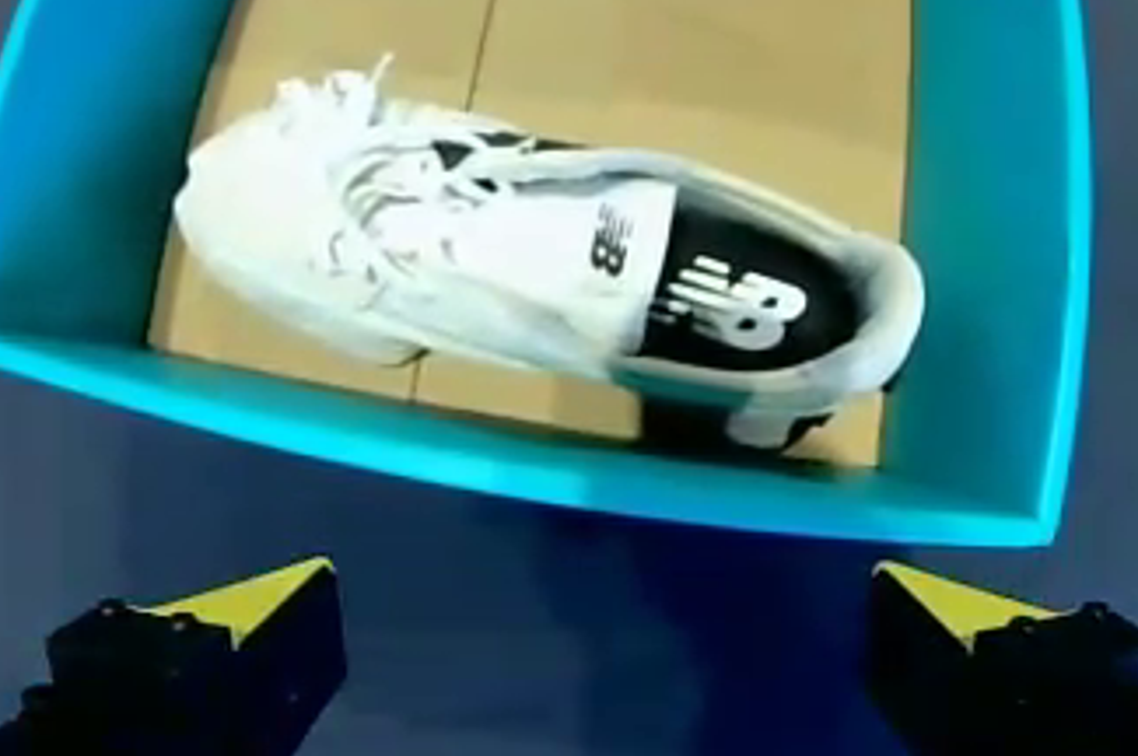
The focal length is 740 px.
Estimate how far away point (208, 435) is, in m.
0.316
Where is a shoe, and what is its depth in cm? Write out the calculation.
Position in the image: (390, 225)
Opposite edges: (514, 366), (583, 149)
Apparent span = sqrt((583 - 514)^2 + (366 - 149)^2) = 228 px
Actual span: about 7.2 cm
Distance = focal length * actual span / apparent span = 740 * 7.2 / 228 = 23.4 cm
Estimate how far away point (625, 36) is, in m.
0.335
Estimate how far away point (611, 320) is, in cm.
21.6
